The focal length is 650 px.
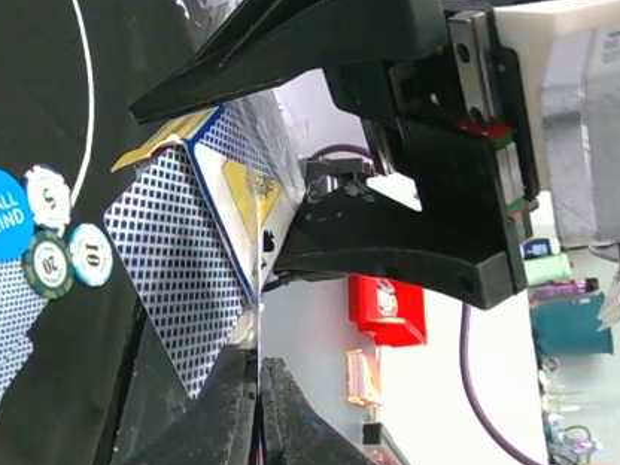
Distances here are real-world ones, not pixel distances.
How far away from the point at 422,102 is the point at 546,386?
2.646 m

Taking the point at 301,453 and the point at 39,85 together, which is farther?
the point at 39,85

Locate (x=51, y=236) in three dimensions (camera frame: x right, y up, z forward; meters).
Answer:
(-0.152, -0.002, 0.371)

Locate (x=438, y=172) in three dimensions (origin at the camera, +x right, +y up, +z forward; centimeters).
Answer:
(4.5, 2.1, 23.1)

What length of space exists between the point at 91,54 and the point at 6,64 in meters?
0.088

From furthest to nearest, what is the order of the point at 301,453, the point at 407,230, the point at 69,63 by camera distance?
the point at 69,63, the point at 407,230, the point at 301,453

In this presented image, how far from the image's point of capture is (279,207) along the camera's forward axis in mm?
261

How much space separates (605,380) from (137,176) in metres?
2.751

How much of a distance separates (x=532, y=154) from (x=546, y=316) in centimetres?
252.3

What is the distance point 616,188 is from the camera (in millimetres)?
149

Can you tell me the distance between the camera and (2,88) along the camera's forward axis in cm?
36.1

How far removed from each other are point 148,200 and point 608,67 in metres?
0.117

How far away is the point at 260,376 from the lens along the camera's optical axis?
0.123 m

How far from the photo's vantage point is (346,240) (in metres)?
0.253

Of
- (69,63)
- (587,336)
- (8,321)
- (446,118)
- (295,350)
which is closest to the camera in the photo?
(446,118)

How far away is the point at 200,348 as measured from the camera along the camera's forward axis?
192 mm

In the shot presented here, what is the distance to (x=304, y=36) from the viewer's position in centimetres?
20.3

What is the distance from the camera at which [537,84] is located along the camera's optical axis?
0.624ft

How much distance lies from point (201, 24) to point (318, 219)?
40.9 cm

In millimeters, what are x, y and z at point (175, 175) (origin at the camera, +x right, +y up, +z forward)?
(-41, 17, 196)

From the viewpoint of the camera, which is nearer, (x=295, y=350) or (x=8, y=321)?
(x=8, y=321)

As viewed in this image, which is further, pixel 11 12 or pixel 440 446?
pixel 440 446

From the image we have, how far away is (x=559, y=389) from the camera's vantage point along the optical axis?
2600 millimetres
